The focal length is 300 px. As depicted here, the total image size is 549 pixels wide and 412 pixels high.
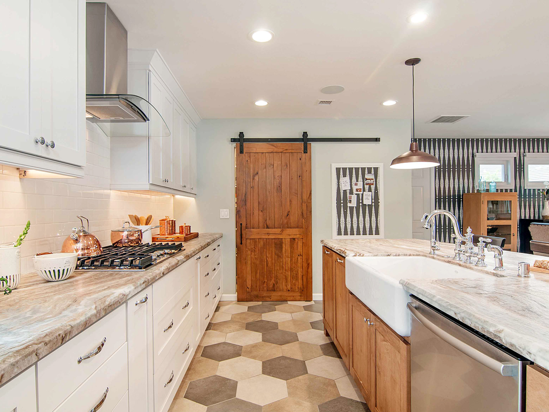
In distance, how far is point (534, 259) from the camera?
5.60ft

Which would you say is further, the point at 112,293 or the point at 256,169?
the point at 256,169

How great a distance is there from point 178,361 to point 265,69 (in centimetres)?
242

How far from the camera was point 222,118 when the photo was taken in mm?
4073

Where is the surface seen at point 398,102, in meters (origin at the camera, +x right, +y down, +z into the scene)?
(1.46, -1.23, 3.59)

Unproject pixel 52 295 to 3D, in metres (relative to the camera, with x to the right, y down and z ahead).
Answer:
(-0.80, 0.32, 1.07)

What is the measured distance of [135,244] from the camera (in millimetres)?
2313

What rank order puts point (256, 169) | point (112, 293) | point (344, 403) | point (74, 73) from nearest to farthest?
point (112, 293), point (74, 73), point (344, 403), point (256, 169)

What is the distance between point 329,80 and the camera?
2.94 meters

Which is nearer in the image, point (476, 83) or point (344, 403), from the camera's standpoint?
point (344, 403)

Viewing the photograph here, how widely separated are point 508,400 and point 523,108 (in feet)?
14.4

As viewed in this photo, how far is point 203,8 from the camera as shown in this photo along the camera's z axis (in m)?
1.87

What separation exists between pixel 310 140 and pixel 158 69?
2.21 m

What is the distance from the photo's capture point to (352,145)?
13.8ft

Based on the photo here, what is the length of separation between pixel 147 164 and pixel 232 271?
7.02 feet

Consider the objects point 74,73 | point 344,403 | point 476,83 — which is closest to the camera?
point 74,73

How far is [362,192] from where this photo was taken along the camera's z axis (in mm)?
4219

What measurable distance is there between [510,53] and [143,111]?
2880 millimetres

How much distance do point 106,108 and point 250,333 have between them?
2299mm

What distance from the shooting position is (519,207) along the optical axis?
565 centimetres

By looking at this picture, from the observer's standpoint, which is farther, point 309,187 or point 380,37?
point 309,187

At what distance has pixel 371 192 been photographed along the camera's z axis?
4221 millimetres

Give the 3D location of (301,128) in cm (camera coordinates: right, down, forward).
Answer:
(38, -107, 416)
